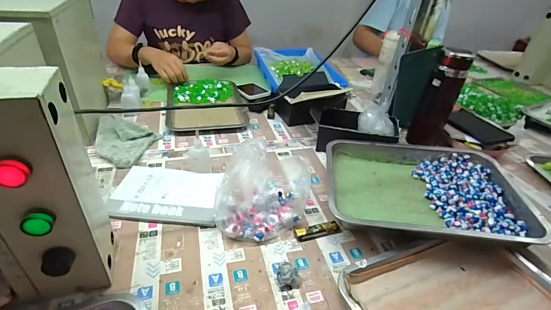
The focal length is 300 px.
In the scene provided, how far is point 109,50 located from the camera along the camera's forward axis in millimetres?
990

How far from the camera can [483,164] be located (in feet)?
2.01

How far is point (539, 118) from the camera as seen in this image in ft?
2.73

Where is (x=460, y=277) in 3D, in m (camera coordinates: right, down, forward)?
(0.286, 0.189, 0.464)

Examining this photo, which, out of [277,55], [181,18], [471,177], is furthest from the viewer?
[277,55]

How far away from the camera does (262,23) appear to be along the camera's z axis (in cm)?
237.3

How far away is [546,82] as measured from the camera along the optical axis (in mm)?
1049

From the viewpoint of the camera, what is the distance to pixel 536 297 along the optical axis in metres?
0.44

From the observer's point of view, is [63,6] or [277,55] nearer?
[63,6]

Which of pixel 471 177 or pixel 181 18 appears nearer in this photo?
pixel 471 177

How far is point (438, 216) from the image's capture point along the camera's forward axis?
0.54 meters

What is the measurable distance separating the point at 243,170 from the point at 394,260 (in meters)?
0.28

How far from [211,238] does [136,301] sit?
141mm

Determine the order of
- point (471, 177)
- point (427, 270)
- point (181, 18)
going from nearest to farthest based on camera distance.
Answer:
point (427, 270) → point (471, 177) → point (181, 18)

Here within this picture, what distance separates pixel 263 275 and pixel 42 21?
56.9 centimetres

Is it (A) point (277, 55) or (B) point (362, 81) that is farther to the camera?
(A) point (277, 55)

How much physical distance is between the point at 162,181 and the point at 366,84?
0.73 metres

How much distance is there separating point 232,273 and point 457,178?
0.47 metres

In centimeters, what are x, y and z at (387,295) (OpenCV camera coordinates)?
(15.9, 20.1, 42.9)

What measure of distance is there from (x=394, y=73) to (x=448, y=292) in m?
0.46

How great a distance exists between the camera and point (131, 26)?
1029mm

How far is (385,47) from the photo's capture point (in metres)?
0.88

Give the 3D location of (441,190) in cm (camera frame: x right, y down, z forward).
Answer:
(31.6, 6.7, 57.3)
